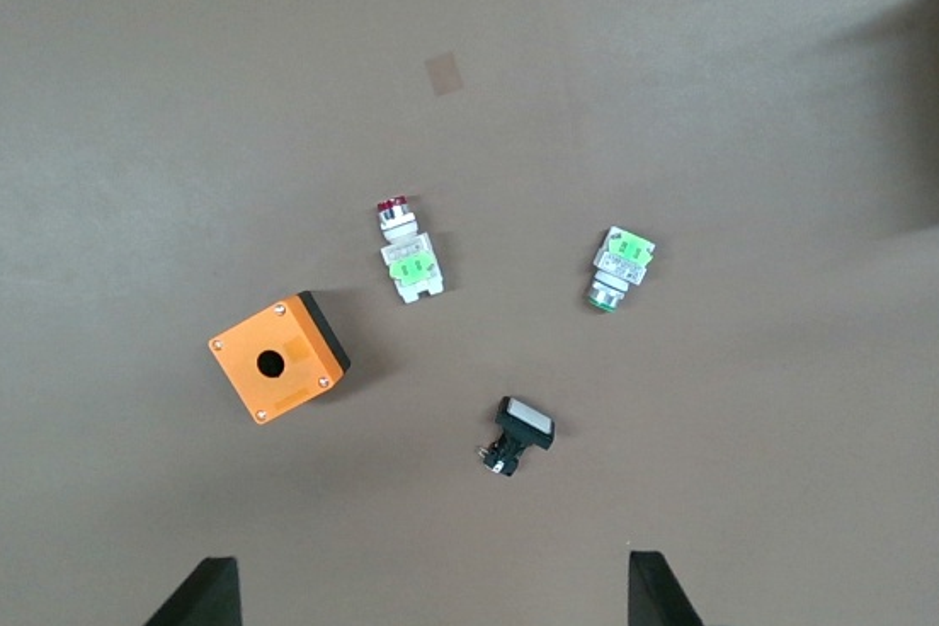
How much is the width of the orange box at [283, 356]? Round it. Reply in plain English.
The orange box at [283, 356]: about 3 inches.
